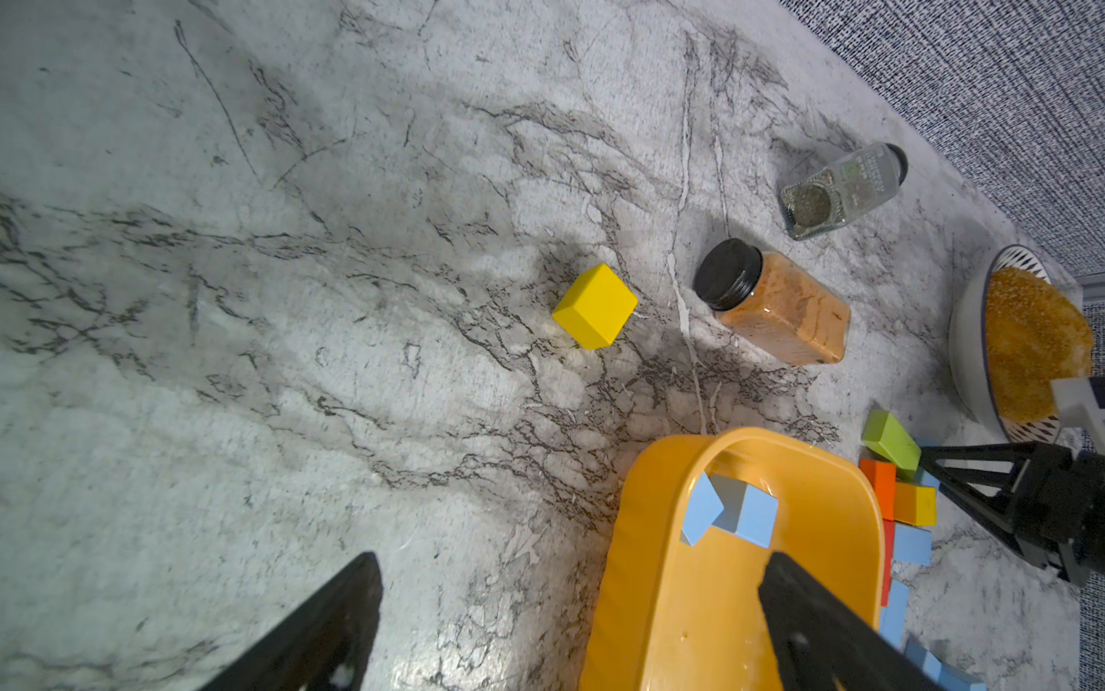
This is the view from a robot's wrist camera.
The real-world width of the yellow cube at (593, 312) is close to 3.8 cm.
